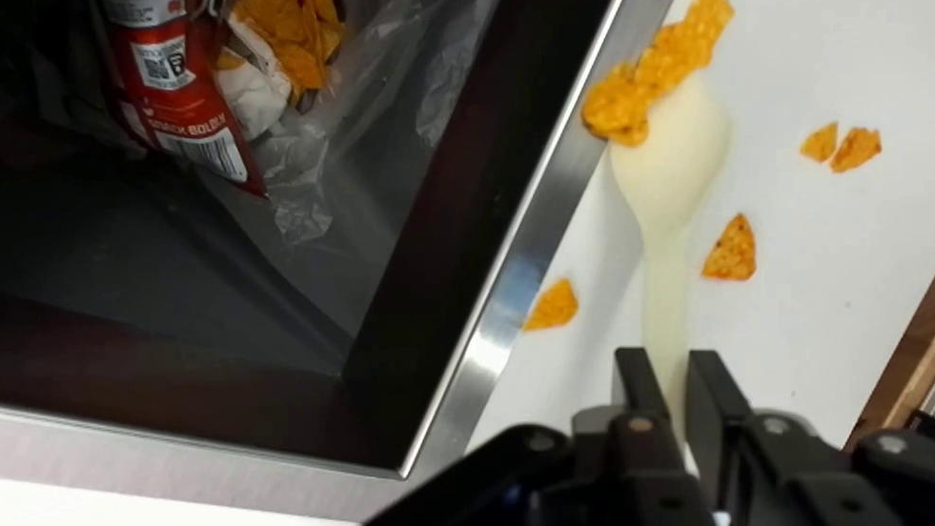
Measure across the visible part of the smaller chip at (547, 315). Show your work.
True size ~ 1.8 cm
Edges: (533, 330), (572, 290)
Size in pixels = sqrt((572 - 533)**2 + (330 - 290)**2) = 56 px
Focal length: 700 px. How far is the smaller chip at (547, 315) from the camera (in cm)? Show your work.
Distance = focal length * true size / size in pixels = 700 * 1.8 / 56 = 22.5 cm
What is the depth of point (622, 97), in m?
0.21
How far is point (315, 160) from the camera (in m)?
0.44
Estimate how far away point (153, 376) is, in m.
0.21
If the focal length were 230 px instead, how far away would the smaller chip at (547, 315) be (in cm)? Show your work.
Distance = focal length * true size / size in pixels = 230 * 1.8 / 56 = 7.4 cm
